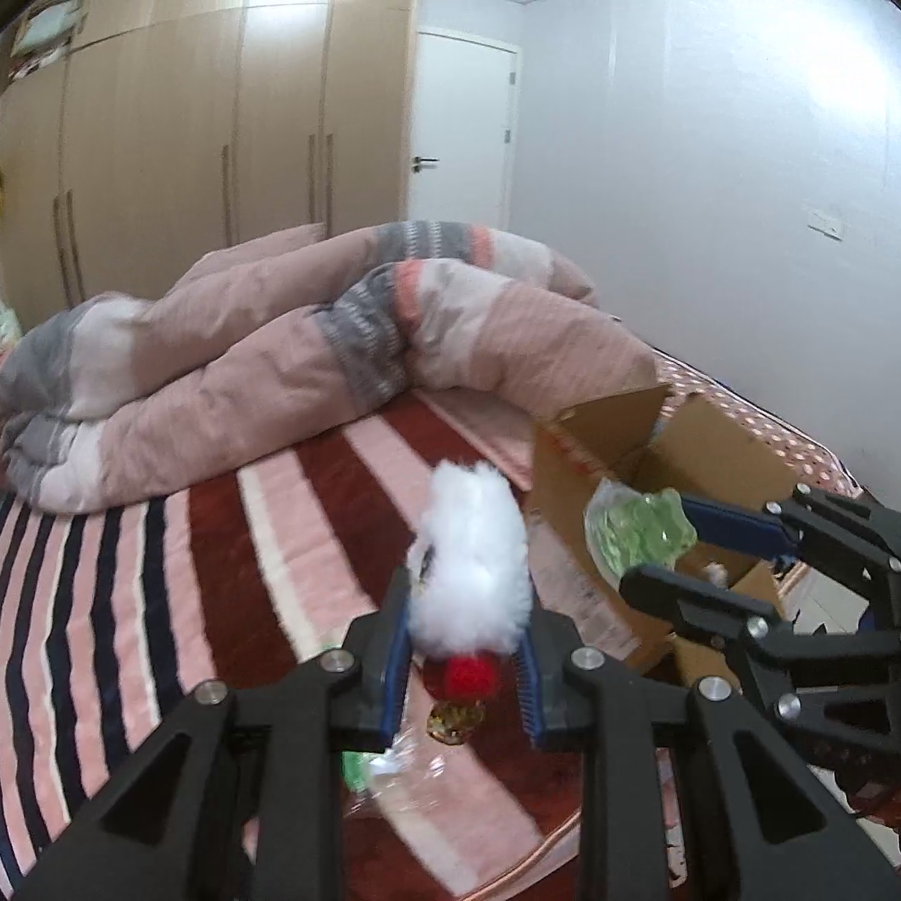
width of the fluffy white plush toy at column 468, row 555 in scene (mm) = 28
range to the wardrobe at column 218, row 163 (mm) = 1280
